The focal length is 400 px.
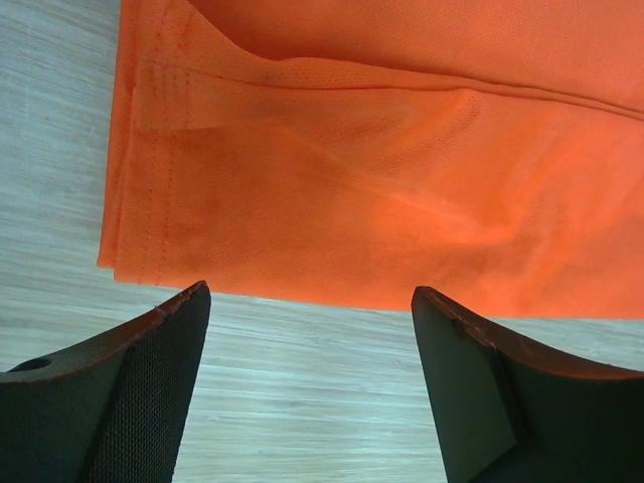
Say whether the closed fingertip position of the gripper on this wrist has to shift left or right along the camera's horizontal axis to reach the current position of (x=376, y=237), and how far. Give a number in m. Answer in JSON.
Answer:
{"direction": "right", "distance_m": 0.031}

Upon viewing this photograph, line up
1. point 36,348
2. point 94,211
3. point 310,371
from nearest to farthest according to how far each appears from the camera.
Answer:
point 94,211 < point 36,348 < point 310,371

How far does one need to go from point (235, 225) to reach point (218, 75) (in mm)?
62

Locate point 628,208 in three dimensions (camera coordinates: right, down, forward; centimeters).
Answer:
(18.4, -2.1, 23.6)

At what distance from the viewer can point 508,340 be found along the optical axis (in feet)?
0.300

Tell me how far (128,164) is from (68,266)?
0.055 m

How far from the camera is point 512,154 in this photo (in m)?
0.196

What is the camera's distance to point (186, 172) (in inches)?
6.36

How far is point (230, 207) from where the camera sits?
17.2 cm

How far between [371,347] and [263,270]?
94 mm

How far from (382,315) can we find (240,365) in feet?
0.278

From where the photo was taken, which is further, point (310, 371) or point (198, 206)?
point (310, 371)

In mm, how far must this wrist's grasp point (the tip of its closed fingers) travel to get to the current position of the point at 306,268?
44

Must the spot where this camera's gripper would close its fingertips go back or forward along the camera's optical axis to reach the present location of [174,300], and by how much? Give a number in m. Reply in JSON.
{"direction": "back", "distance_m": 0.025}

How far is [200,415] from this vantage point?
230 millimetres

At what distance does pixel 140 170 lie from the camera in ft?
0.505

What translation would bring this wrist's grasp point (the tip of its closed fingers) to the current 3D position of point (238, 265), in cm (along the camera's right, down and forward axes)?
(-3.5, -0.8, 3.1)

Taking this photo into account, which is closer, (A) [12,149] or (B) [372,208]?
(A) [12,149]

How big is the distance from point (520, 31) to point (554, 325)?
199 mm

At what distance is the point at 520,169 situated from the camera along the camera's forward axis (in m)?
0.202

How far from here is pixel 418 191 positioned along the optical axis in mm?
193

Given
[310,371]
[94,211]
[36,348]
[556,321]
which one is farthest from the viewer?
[556,321]

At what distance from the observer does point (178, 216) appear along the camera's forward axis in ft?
0.550

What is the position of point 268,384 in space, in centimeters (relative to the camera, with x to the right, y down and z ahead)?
(-3.2, 8.3, 23.2)

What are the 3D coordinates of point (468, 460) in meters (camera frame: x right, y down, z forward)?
(0.036, 0.054, 0.097)

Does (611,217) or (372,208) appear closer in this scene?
(372,208)

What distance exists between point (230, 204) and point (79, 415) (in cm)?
11.6
